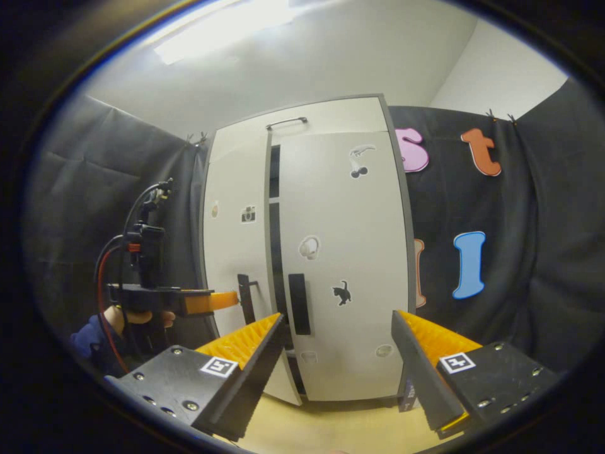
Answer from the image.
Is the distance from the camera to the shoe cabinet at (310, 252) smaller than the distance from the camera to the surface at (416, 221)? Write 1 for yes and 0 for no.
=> 1
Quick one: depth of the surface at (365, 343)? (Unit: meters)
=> 0.354 m.
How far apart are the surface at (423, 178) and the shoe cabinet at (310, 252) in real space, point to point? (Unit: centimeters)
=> 54.7 cm.
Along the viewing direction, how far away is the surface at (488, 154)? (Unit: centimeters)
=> 51.6 cm.
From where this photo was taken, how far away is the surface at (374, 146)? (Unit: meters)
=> 0.397 m.
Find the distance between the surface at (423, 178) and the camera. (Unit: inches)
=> 24.7 in.
